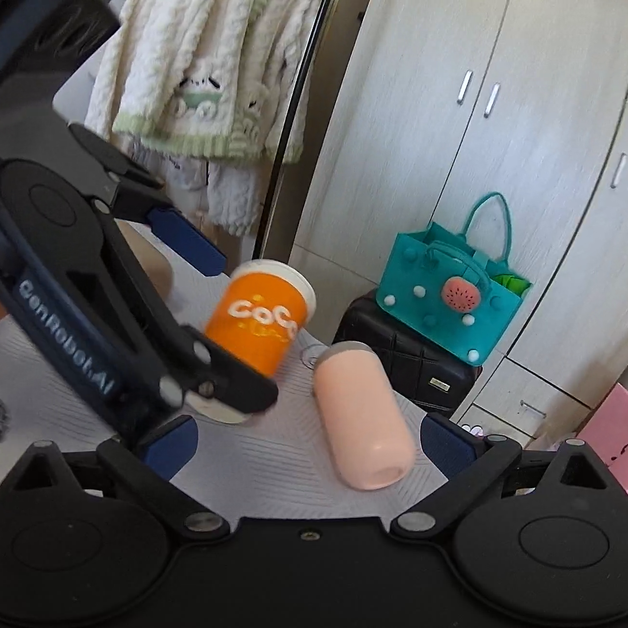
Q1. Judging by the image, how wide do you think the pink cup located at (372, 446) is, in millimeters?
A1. 58

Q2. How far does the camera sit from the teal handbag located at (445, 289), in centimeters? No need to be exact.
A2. 68

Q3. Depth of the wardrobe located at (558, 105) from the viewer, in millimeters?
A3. 551

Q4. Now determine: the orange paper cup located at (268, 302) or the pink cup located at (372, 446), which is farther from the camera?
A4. orange paper cup

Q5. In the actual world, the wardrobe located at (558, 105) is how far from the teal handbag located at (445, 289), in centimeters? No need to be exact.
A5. 56

